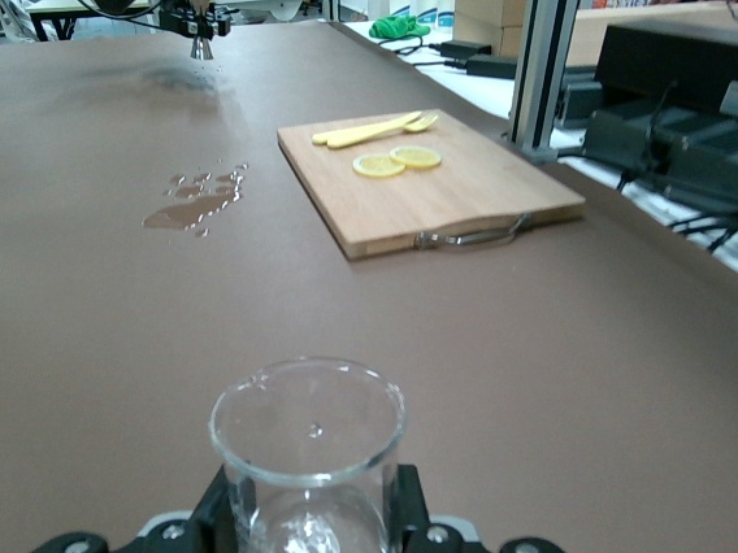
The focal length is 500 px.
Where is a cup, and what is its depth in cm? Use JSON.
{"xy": [307, 432], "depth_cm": 15.5}
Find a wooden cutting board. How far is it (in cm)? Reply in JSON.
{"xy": [480, 188], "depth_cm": 49.8}
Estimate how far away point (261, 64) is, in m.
1.081
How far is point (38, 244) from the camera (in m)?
0.470
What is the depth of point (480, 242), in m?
0.445
